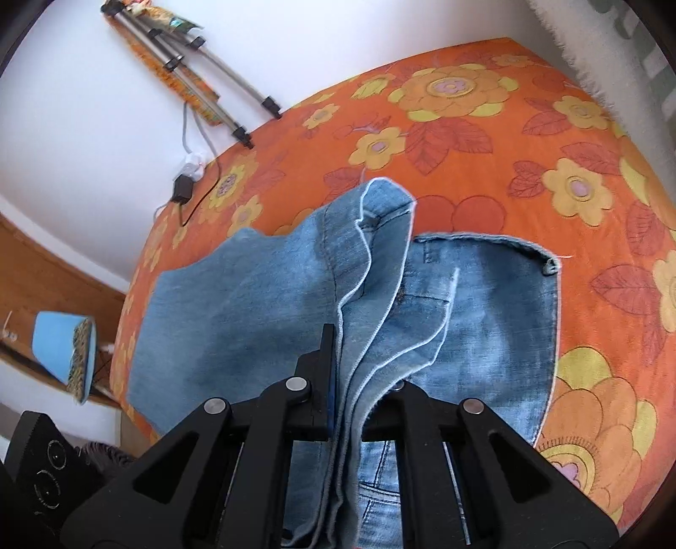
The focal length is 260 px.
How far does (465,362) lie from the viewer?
0.122 metres

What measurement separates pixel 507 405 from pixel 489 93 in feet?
1.031

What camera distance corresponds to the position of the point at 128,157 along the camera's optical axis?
523 mm

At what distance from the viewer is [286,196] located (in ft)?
1.018

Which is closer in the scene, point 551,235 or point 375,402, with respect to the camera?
point 375,402

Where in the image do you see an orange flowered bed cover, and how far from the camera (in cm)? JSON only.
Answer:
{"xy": [485, 139], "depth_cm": 19.9}

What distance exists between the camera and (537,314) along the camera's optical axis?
10.8 centimetres

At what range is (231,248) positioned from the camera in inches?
11.43

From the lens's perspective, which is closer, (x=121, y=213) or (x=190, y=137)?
(x=190, y=137)

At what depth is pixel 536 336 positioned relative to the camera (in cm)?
10.6

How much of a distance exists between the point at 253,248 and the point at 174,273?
0.682ft

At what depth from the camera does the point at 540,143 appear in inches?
6.54

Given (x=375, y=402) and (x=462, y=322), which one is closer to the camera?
(x=375, y=402)

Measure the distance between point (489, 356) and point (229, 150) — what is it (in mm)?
639

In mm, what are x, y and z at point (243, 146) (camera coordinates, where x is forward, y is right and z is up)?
(448, -188, 237)

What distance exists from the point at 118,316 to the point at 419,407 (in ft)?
6.844

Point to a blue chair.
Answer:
(63, 354)

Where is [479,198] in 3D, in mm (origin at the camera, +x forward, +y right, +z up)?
(180, 109, 54)

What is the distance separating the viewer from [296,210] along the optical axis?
0.285 metres
